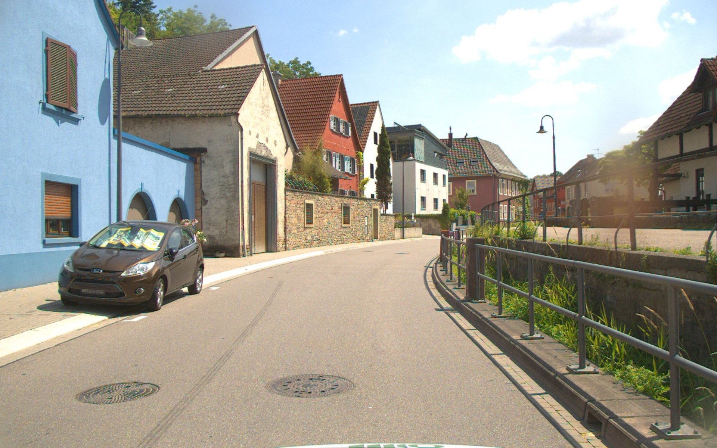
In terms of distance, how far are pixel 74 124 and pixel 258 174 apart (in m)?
13.1

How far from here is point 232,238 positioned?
2429cm

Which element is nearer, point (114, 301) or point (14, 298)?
point (114, 301)

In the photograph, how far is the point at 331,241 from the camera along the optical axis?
118 feet

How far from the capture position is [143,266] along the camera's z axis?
35.7 ft

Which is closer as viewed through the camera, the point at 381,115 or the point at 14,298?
the point at 14,298

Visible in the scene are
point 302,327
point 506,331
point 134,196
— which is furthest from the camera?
point 134,196

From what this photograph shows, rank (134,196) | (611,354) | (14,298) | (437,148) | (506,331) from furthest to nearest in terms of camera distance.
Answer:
(437,148) → (134,196) → (14,298) → (506,331) → (611,354)

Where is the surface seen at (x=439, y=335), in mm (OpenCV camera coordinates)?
(1047, 1525, 8372)

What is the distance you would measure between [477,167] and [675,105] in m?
50.7

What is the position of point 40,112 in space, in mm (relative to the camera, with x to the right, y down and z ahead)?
(-7151, -2264, 13324)

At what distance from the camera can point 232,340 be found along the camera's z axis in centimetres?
796

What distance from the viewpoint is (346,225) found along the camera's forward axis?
38.3 meters

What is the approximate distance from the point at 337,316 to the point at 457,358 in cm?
354

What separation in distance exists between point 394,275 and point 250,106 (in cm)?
1146

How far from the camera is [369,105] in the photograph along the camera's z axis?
172 feet

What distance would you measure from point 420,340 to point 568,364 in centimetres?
234

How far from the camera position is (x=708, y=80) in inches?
968

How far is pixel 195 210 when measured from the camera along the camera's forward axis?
24.4 meters

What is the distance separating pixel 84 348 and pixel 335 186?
107 feet

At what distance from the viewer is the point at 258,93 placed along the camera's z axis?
26.7 meters

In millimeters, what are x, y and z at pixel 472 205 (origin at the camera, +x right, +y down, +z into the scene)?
(14299, -1846, 79351)

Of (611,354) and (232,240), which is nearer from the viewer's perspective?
(611,354)
